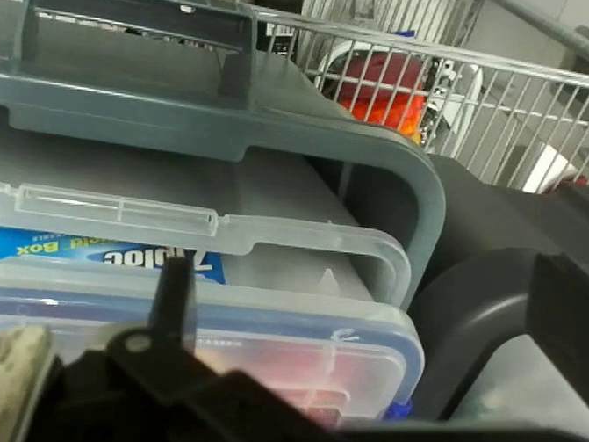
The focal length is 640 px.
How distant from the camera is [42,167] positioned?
40.7cm

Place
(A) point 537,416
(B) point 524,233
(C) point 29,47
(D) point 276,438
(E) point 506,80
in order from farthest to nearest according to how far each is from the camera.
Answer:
(E) point 506,80
(B) point 524,233
(A) point 537,416
(C) point 29,47
(D) point 276,438

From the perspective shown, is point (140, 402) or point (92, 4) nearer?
point (140, 402)

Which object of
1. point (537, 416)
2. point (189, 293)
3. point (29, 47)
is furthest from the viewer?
point (537, 416)

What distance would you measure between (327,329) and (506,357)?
0.500ft

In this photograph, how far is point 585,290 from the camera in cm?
14.4

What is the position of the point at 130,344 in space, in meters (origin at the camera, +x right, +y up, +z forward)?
(-0.029, -0.022, 0.111)

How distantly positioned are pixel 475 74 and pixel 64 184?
18.54 inches

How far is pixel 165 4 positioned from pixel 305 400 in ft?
0.819

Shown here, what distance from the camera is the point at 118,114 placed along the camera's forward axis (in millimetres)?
333

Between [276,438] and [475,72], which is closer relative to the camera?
[276,438]

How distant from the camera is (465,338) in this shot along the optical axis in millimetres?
439

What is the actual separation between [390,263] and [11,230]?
231 millimetres

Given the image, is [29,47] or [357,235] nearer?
[29,47]

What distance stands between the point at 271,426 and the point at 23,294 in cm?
25.4

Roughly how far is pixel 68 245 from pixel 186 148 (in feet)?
0.296

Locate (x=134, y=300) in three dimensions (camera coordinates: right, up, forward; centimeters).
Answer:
(-8.2, -4.0, 32.4)

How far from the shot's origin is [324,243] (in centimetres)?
39.6

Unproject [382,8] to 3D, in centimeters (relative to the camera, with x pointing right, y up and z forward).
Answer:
(17.8, 43.5, 132.7)

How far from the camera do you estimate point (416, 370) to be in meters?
0.396

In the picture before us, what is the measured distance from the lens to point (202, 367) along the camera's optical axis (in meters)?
0.101

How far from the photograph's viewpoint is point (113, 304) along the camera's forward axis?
0.318m

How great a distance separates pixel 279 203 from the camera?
444 mm
